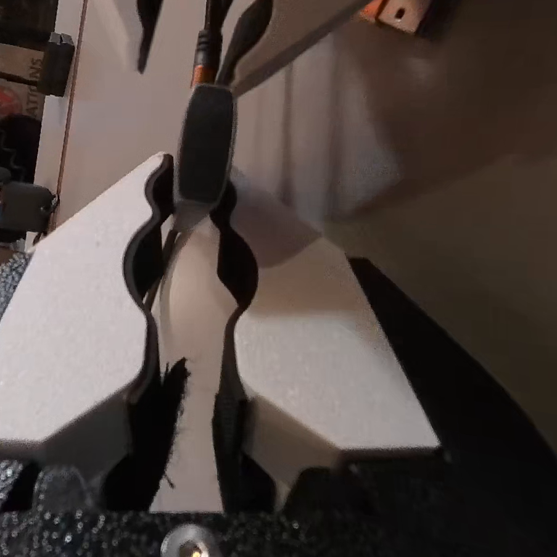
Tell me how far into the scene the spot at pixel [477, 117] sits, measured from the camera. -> Approx. 112 millimeters.
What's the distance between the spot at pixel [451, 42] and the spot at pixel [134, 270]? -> Approx. 88 millimeters.
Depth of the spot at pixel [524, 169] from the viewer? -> Approx. 104 millimeters.
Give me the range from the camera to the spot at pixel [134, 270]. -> Approx. 93 millimeters.
